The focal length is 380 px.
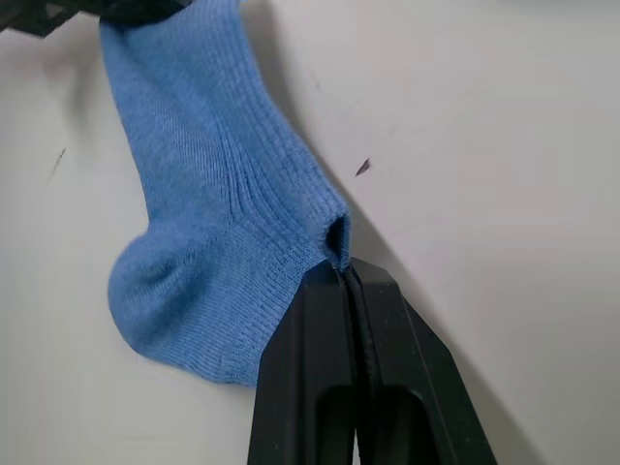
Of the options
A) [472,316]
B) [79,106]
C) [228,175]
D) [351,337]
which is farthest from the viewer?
[79,106]

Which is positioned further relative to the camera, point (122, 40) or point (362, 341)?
point (122, 40)

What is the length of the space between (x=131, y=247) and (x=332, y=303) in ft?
0.304

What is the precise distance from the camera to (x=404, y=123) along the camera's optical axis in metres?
0.132

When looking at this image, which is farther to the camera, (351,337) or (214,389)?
(214,389)

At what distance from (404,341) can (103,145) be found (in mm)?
176

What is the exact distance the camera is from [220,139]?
0.133m

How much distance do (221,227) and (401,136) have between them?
68mm

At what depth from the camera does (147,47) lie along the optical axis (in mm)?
167

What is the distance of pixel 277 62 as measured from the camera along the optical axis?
6.27 inches

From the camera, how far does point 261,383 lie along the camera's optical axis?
61 mm

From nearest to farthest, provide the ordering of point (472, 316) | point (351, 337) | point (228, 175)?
point (351, 337)
point (472, 316)
point (228, 175)

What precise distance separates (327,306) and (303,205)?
0.141 feet

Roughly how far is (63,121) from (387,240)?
0.193m

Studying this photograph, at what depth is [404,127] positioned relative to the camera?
13.1cm

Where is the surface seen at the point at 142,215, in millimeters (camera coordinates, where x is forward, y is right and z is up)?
(151, -67, 6)

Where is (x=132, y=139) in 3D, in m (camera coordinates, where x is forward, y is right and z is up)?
(0.149, -0.070, 0.036)

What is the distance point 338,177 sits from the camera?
0.129m

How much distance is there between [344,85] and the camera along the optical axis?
146 millimetres

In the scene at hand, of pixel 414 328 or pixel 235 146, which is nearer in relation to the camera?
pixel 414 328

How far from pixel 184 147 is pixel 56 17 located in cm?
13.0

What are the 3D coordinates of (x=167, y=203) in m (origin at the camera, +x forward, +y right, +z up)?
(0.136, -0.051, 0.009)

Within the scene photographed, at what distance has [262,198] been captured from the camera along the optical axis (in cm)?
11.8
